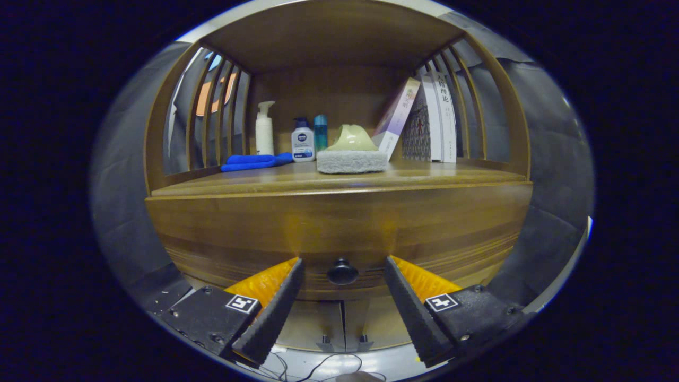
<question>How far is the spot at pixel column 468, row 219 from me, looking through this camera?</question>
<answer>14.1 centimetres.</answer>
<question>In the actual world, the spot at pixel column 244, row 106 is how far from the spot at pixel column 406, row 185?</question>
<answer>52.5 centimetres.</answer>
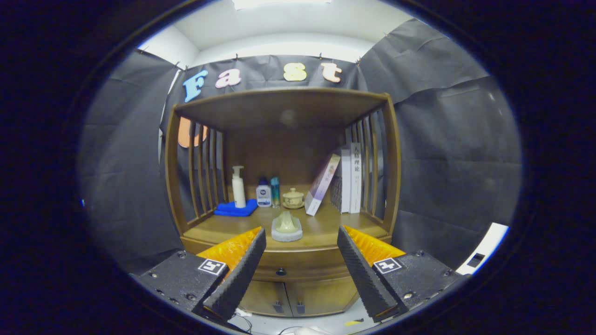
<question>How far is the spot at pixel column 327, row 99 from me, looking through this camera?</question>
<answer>32.4 centimetres.</answer>
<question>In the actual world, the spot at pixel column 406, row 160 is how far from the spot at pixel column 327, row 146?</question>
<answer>58.1 centimetres.</answer>
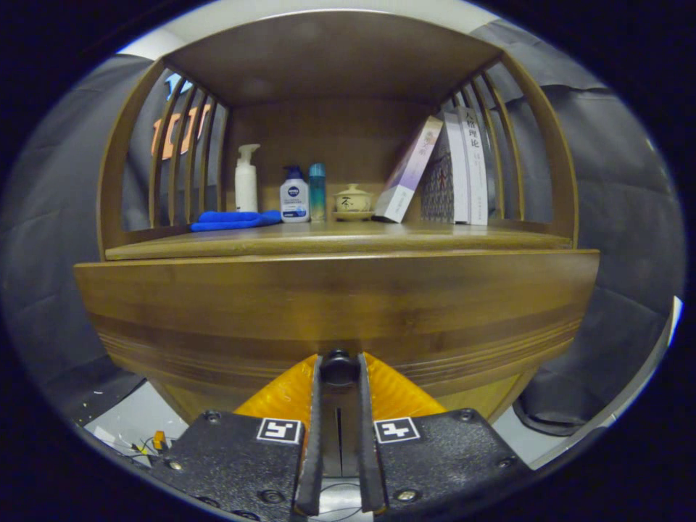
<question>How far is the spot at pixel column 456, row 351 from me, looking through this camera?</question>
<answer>15.3 centimetres.</answer>
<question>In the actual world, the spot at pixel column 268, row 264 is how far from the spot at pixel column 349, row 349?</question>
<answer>8.4 centimetres.</answer>
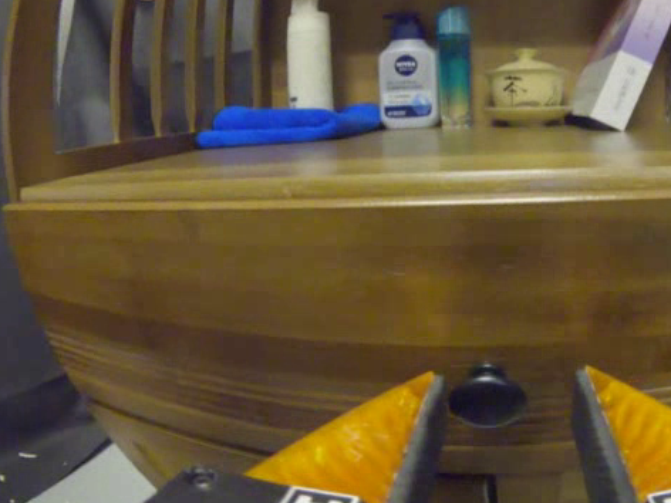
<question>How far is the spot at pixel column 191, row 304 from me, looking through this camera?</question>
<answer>19.6 centimetres.</answer>
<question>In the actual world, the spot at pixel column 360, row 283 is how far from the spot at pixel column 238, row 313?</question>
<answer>5.9 centimetres.</answer>
